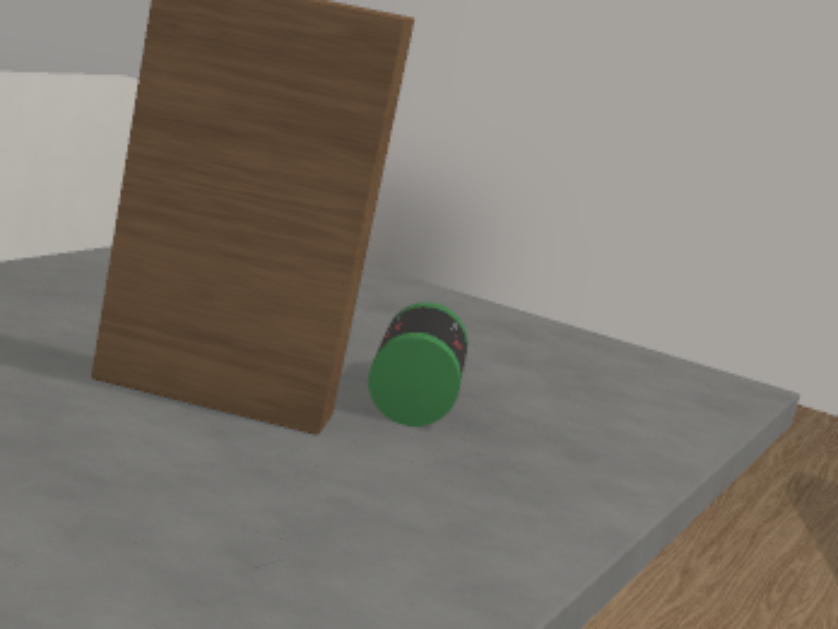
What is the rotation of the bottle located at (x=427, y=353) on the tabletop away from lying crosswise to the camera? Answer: 86 deg
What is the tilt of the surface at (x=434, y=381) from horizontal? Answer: 90 deg
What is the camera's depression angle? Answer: 13 deg
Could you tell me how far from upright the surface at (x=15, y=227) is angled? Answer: 0 deg
